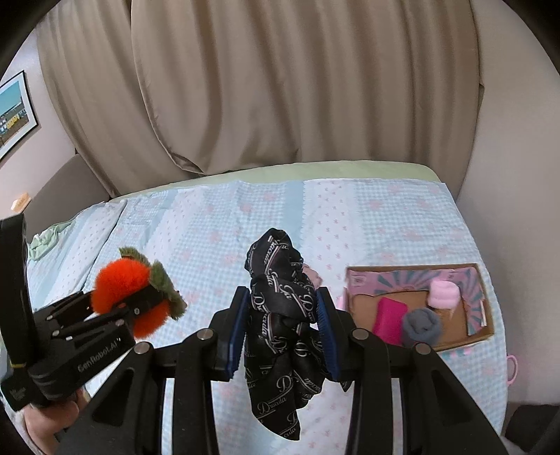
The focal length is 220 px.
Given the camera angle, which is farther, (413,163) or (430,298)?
(413,163)

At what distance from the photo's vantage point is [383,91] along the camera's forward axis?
0.611m

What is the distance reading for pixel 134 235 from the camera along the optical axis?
77.4 centimetres

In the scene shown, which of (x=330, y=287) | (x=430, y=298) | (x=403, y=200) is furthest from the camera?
(x=403, y=200)

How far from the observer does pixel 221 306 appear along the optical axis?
508 mm

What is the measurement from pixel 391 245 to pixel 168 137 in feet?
3.085

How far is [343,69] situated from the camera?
569mm

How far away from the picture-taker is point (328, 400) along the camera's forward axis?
32.2 cm

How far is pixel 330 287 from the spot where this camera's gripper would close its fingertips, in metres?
0.387

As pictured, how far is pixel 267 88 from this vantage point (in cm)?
65.8

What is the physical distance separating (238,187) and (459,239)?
78.6cm

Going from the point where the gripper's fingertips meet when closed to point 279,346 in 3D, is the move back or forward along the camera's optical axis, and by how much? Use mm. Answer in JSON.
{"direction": "back", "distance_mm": 32}

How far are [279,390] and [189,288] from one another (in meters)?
0.541

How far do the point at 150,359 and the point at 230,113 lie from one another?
883mm

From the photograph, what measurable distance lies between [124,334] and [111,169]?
138.2cm

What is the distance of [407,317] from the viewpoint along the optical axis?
343 mm

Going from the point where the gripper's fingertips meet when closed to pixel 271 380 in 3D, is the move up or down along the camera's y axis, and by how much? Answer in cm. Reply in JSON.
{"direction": "down", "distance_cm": 3.3}

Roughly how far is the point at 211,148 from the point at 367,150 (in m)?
0.679

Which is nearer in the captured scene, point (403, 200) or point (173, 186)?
point (403, 200)

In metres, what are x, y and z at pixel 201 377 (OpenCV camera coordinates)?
(-0.025, 0.043, 0.054)

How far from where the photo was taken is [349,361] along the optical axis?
0.212 feet

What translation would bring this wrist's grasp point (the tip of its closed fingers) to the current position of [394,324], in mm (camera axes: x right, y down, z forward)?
(220, 128, 223)

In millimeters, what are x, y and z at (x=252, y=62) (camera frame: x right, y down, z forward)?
(-100, -629, 569)

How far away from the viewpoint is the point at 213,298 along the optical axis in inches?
20.77

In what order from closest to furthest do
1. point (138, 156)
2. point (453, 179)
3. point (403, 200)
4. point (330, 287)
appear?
point (330, 287) → point (403, 200) → point (453, 179) → point (138, 156)

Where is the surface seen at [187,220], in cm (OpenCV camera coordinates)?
(-35.1, -7.1, 75.5)

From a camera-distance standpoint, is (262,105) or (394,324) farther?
(262,105)
